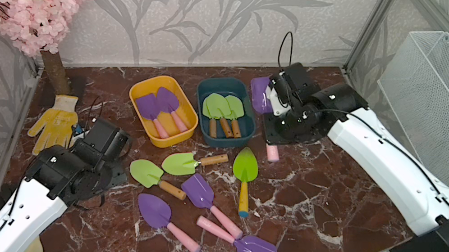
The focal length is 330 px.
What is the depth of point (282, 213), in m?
0.89
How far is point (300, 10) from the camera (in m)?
1.10
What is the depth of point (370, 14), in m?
1.10
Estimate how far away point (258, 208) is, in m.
0.90
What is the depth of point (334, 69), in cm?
121.4
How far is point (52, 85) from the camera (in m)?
1.11
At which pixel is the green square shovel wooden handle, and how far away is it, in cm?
(209, 108), 109.5 cm
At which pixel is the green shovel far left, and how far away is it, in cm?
(210, 105), 110.8 cm
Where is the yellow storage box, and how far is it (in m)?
(162, 111), 1.092 m
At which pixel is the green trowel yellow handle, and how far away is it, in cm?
(245, 165), 96.8 cm
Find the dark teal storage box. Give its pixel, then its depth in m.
(226, 87), 1.156 m
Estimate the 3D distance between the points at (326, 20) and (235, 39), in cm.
30.7
